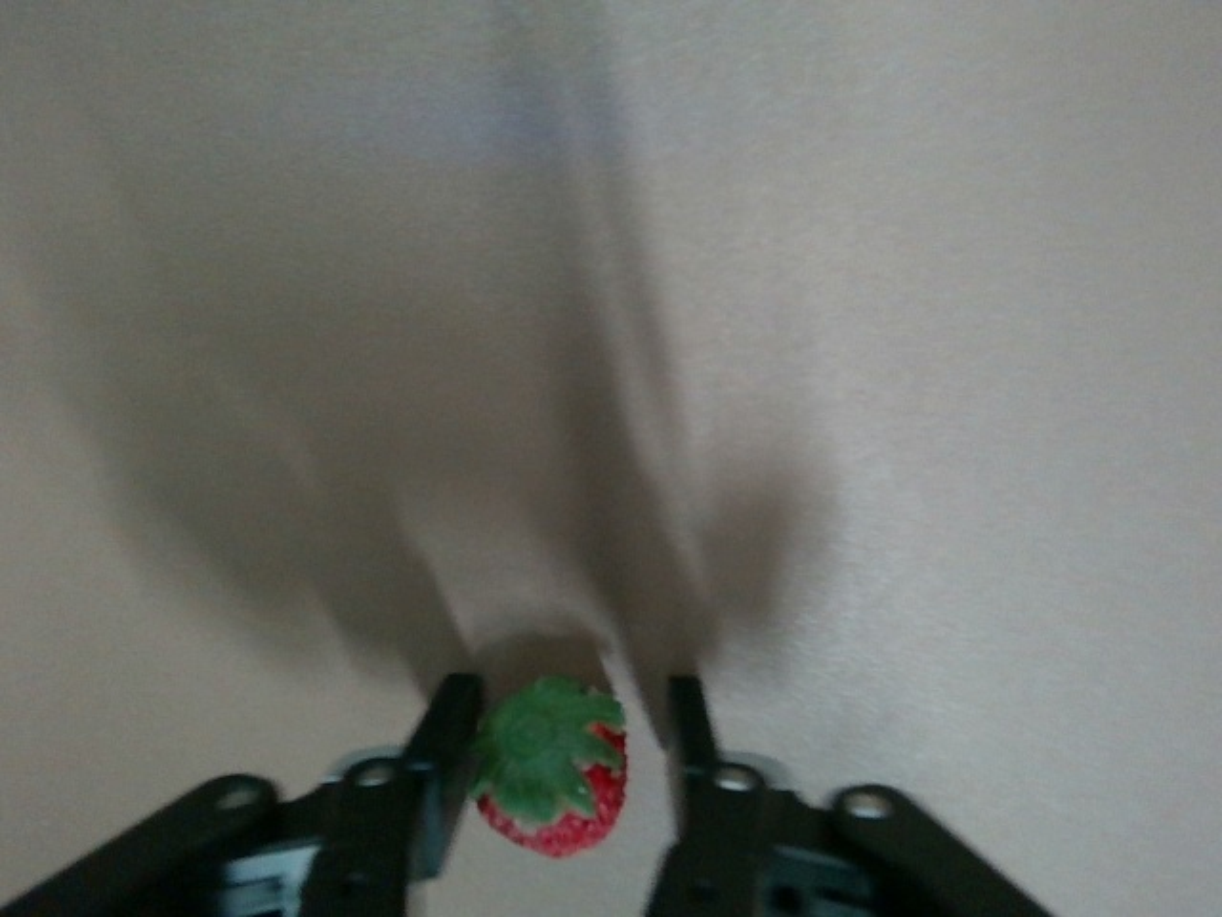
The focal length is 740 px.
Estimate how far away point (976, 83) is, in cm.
12.0
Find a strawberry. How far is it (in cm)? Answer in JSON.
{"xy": [548, 746], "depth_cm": 13.0}
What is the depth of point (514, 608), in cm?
14.9
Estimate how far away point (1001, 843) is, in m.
0.161
